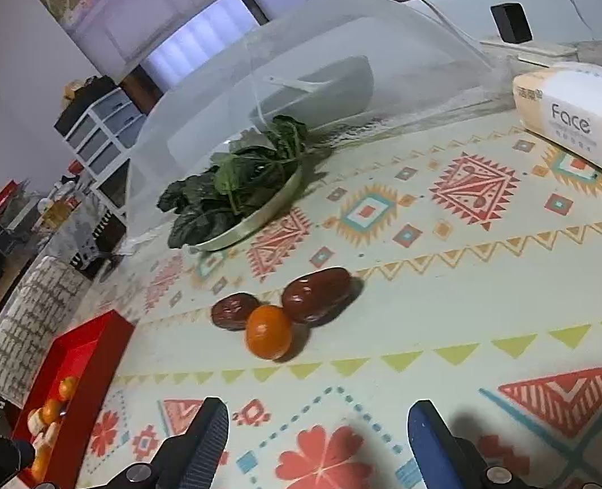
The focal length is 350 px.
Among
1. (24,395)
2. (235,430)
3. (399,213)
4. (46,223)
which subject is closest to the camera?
(235,430)

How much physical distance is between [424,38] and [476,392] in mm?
364

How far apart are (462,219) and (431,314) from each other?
0.08 m

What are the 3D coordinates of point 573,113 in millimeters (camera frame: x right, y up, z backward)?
(189, 107, -180)

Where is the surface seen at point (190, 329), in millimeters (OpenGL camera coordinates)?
(-103, -75, -303)

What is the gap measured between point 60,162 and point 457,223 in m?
2.35

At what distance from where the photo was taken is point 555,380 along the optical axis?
4.56 inches

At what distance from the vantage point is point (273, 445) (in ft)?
0.56

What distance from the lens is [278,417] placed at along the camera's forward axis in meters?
0.18

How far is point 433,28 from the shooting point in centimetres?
31.4

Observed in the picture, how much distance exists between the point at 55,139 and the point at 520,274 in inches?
92.63

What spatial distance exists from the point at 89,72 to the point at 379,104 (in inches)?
68.14

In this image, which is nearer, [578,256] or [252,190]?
[578,256]

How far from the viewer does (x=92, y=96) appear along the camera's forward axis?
1316mm

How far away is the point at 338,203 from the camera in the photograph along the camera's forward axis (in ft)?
1.06

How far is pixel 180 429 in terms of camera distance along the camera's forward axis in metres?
0.21

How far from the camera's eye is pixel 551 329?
0.441ft

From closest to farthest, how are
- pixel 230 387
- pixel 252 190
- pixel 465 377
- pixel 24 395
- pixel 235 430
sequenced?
1. pixel 465 377
2. pixel 235 430
3. pixel 230 387
4. pixel 252 190
5. pixel 24 395

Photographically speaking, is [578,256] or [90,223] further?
[90,223]

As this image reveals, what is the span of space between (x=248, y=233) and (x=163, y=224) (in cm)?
29.2

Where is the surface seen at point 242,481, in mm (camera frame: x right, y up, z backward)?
(-35, -131, -160)

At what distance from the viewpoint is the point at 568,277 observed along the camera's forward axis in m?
0.15
